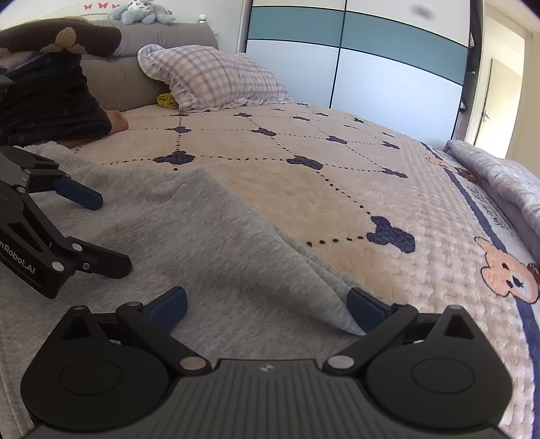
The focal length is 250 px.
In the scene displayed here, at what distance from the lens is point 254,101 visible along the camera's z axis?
980mm

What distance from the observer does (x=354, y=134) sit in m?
0.739

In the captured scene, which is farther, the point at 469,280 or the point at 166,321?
the point at 469,280

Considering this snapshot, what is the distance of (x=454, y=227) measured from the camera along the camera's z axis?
28.4 centimetres

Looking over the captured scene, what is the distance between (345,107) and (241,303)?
1.712 meters

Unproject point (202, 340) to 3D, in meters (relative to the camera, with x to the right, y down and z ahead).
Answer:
(-0.032, 0.056, 0.115)

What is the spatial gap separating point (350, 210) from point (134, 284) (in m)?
0.238

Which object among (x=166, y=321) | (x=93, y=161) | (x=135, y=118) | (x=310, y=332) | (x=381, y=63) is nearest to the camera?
(x=166, y=321)

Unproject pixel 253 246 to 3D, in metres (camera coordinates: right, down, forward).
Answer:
(-0.008, 0.011, 0.161)

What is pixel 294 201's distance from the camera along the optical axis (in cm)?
28.1

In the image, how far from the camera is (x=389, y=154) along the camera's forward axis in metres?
0.599

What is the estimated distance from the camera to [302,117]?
0.812 metres

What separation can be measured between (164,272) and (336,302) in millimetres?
103

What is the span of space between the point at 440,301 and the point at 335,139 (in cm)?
55.5

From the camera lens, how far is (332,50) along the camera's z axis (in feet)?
4.391

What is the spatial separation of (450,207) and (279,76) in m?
1.656

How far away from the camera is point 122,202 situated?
21.8cm

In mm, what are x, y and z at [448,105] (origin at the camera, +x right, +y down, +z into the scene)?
(1181, -799, 1160)

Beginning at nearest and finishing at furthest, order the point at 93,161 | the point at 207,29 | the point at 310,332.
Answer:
the point at 310,332, the point at 93,161, the point at 207,29

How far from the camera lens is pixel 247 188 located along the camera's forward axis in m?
0.290

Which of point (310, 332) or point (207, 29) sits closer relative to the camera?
point (310, 332)

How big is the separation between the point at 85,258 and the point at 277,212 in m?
0.182

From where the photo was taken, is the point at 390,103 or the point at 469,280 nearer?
the point at 469,280
